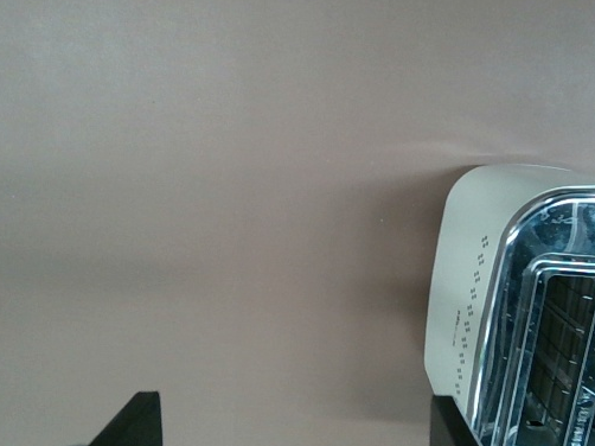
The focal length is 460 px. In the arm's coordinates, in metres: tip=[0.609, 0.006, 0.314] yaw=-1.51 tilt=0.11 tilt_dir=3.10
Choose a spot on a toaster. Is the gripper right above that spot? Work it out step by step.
Toaster: at (583, 360)
Going straight down, the gripper lands at: (320, 226)
Offset right in the picture ~ 0.185 m
Offset up in the picture ~ -0.060 m
Picture right, in the arm's axes = (cos(yaw), sin(yaw)) = (cos(-1.51), sin(-1.51)) = (0.061, -0.998)
Picture up, in the arm's axes = (-sin(yaw), cos(yaw)) = (0.998, 0.061)
Move = offset right * picture right + offset up * picture up = 0.185 * (0.061, -0.998) + (-0.060) * (0.998, 0.061) = (-0.049, -0.188) m
Target = tip + move = (0.609, 0.006) + (-0.049, -0.188) = (0.560, -0.182) m
Length of the move = sqrt((-0.049)**2 + (-0.188)**2) = 0.194 m
Lined up (within 0.02 m)? 0.194 >= 0.02, so no
